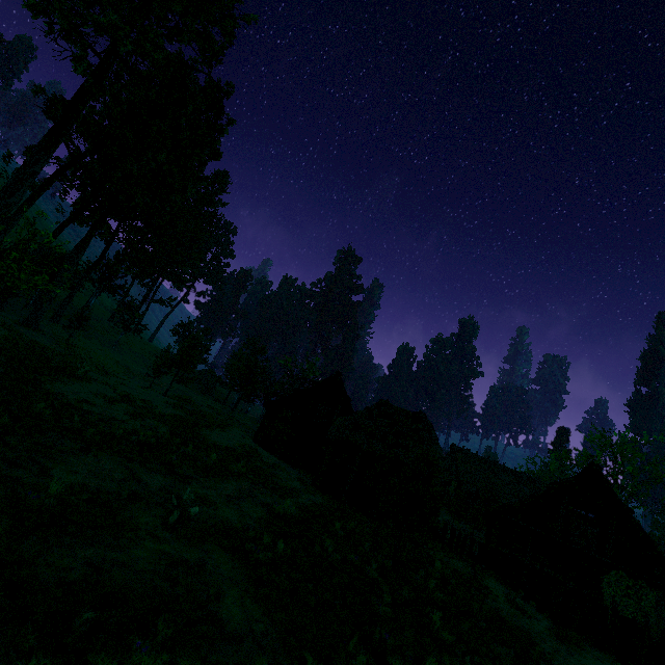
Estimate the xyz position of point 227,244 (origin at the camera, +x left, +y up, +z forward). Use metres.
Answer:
(22.98, 19.13, 72.44)

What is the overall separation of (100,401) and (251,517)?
33.6 ft

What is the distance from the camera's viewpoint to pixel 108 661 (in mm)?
3244

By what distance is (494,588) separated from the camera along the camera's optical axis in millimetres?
12102

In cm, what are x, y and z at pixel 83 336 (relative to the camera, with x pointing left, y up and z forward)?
(2727, -40, 3644)

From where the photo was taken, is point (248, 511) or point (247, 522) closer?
point (247, 522)

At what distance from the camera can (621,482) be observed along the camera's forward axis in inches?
1574

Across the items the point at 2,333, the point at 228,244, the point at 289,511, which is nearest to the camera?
the point at 289,511

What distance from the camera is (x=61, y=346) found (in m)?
28.4

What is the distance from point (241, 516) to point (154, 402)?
45.5 feet

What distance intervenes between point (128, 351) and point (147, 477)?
4228 centimetres

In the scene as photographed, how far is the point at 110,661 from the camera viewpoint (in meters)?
3.28

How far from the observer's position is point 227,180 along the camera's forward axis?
200 feet

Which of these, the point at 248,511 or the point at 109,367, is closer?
the point at 248,511

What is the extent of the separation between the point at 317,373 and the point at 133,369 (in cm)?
2840

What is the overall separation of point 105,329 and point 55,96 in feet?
96.6

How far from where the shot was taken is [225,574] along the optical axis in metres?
5.83

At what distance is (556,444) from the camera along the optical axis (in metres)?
72.6

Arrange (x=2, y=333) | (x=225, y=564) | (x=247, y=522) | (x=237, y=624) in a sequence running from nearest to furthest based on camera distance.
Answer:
(x=237, y=624), (x=225, y=564), (x=247, y=522), (x=2, y=333)

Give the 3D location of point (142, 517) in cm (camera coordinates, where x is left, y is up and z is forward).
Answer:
(366, -358, 641)

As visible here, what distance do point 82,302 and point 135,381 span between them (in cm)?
3300

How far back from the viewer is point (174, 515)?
6367mm

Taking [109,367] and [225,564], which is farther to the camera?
[109,367]
